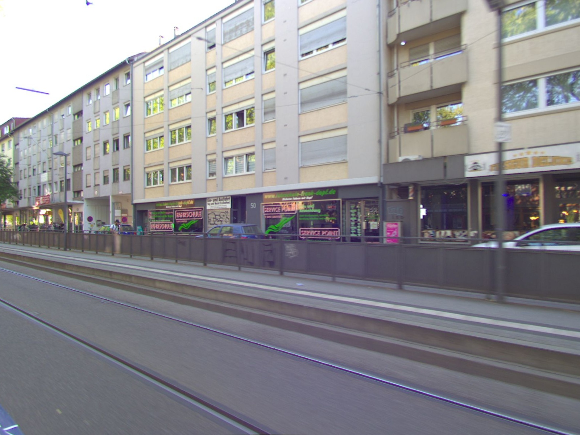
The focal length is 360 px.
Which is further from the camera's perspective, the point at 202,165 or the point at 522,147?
the point at 202,165

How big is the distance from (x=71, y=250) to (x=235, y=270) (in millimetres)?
10704

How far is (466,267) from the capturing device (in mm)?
6162

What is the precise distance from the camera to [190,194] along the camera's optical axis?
25.2 meters

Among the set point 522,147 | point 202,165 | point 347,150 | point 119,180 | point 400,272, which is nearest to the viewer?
point 400,272

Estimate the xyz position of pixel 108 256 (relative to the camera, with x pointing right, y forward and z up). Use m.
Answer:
(-7.20, 13.89, -1.50)

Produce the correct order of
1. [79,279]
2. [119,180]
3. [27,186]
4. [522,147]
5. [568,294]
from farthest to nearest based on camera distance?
[27,186] > [119,180] > [522,147] > [79,279] > [568,294]

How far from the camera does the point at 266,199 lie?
20944 mm

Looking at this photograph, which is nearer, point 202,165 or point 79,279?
point 79,279

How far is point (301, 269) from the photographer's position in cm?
815

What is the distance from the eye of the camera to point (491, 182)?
14.1m

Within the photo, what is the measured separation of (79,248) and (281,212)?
10.3 meters

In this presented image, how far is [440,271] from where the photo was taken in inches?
252

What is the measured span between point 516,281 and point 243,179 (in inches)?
694

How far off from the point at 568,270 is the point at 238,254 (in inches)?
261

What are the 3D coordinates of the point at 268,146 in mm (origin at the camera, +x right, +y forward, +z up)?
(-1271, 20743, 3983)

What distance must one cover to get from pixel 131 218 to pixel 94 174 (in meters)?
6.19

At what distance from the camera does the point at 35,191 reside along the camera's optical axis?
45898 millimetres

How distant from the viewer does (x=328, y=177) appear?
59.9 feet

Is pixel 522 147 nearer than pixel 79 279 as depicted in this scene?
No

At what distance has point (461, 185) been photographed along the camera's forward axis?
1489cm

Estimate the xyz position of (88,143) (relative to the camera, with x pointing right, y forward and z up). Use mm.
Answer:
(-20717, 35927, 7427)

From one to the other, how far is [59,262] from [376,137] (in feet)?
43.9
